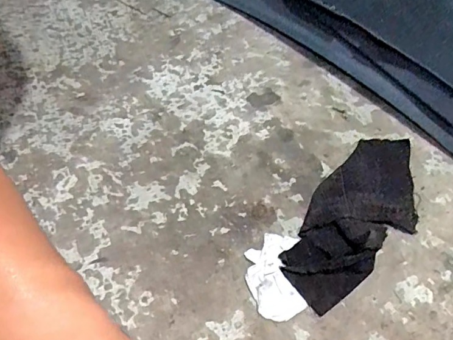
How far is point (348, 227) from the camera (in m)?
0.566
